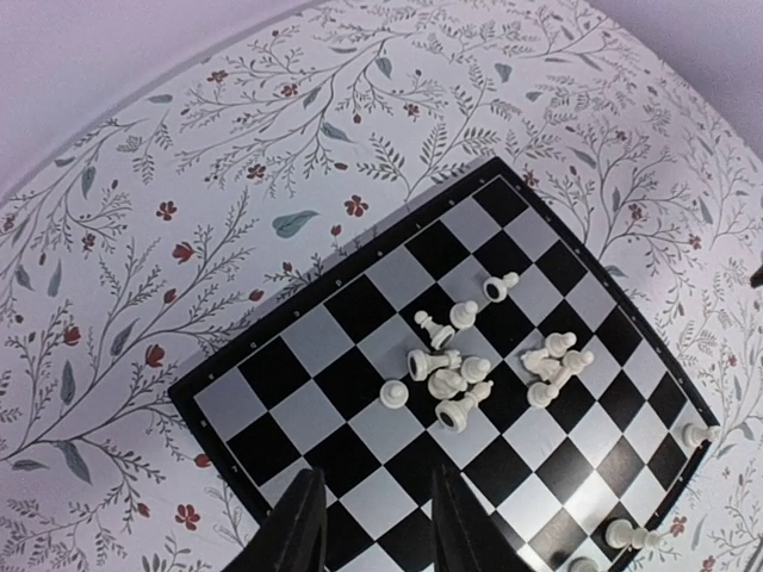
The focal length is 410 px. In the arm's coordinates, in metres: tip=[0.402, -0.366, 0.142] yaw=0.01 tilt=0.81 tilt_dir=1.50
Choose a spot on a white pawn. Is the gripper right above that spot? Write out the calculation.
White pawn: at (441, 334)
Where the gripper would land: (361, 454)
Offset right in the picture ≈ 0.043 m
Offset up in the picture ≈ 0.066 m
Picture right, in the arm's axes = (cos(yaw), sin(yaw)) = (cos(0.01), sin(0.01)) = (1.000, 0.010)
Picture up, in the arm's axes = (-sin(yaw), cos(yaw)) = (-0.010, 1.000)
Move = offset right · picture right + offset up · picture up = 0.043 · (1.000, 0.010) + 0.066 · (-0.010, 1.000) = (0.042, 0.066) m
Goal = tip + move = (0.402, -0.366) + (0.042, 0.066) = (0.444, -0.300) m
Distance to move = √(0.042² + 0.066²) = 0.078 m
Lined up (within 0.02 m)? 0.078 ≥ 0.02, so no
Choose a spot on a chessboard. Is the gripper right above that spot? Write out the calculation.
Chessboard: at (284, 402)
Where the gripper would land: (361, 454)
Offset right in the picture ≈ -0.044 m
Offset up in the picture ≈ 0.028 m
Picture right, in the arm's axes = (cos(yaw), sin(yaw)) = (cos(0.01), sin(0.01)) = (1.000, 0.010)
Picture up, in the arm's axes = (-sin(yaw), cos(yaw)) = (-0.010, 1.000)
Move = offset right · picture right + offset up · picture up = -0.044 · (1.000, 0.010) + 0.028 · (-0.010, 1.000) = (-0.044, 0.028) m
Goal = tip + move = (0.402, -0.366) + (-0.044, 0.028) = (0.358, -0.338) m
Distance to move = √((-0.044)² + 0.028²) = 0.052 m
Lined up (within 0.02 m)? 0.052 ≥ 0.02, so no
